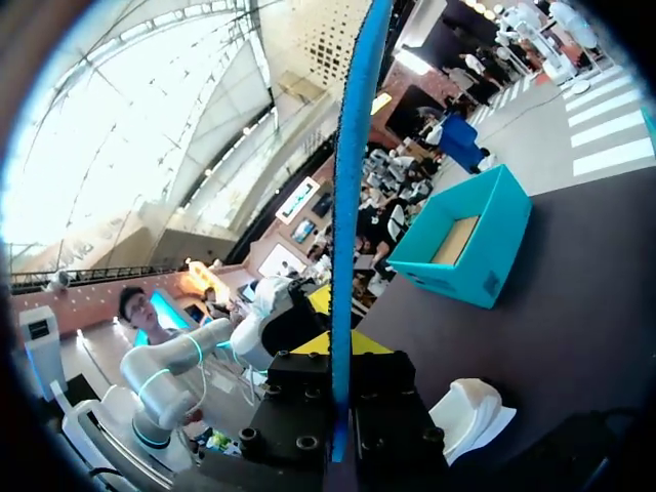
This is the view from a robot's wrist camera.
1. I want to know how far the surface at (x=313, y=74) is from the camera. (Unit: m)
The surface at (x=313, y=74) sits 5.01 meters from the camera.
2. For the surface at (x=188, y=234) and the surface at (x=176, y=154), how much farther from the camera is the first, in m?
The depth gap between the surface at (x=176, y=154) and the farther surface at (x=188, y=234) is 1.66 meters.
3. does the surface at (x=391, y=349) sit closer to the lens than the surface at (x=377, y=257) does
Reply YES or NO.
YES
4. From where this photo was taken, how far away is the surface at (x=375, y=162), in m?
In this image, the depth of the surface at (x=375, y=162) is roughly 4.30 meters.
5. How far back from the lens is the surface at (x=434, y=182), in m?
The camera's distance to the surface at (x=434, y=182) comes out to 4.24 meters.
